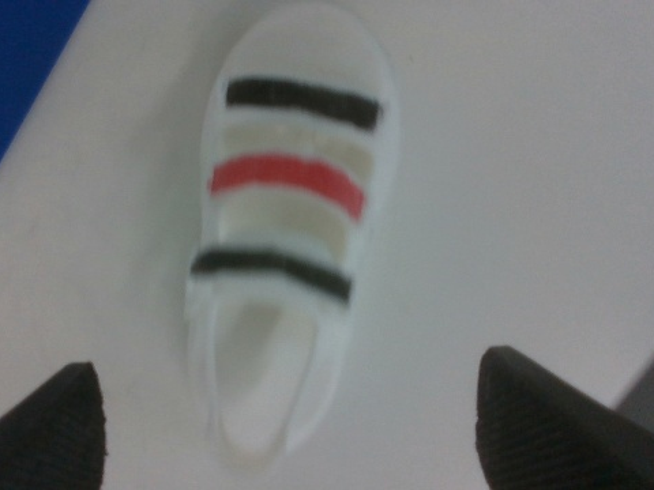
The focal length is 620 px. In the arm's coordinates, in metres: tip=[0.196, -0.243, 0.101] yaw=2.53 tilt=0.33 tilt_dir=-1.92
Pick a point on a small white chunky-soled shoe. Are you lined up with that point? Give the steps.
Small white chunky-soled shoe: pixel (300, 128)
Going straight down, the gripper lands at: (312, 332)
Error right in the picture ~ 0.000 m
Error up in the picture ~ 0.056 m
Picture right, in the arm's axes = (cos(yaw), sin(yaw)) = (cos(2.53), sin(2.53)) = (-0.819, 0.574)
Picture up, in the arm's axes = (-sin(yaw), cos(yaw)) = (-0.574, -0.819)
Move = error right * picture right + error up * picture up = 0.000 * (-0.819, 0.574) + 0.056 * (-0.574, -0.819) = (-0.032, -0.046) m
New position = tip + move = (0.196, -0.243) + (-0.032, -0.046) = (0.164, -0.289) m
Length of the move = sqrt((-0.032)**2 + (-0.046)**2) = 0.056 m
Lined up (within 0.02 m)? 0.056 >= 0.02, so no
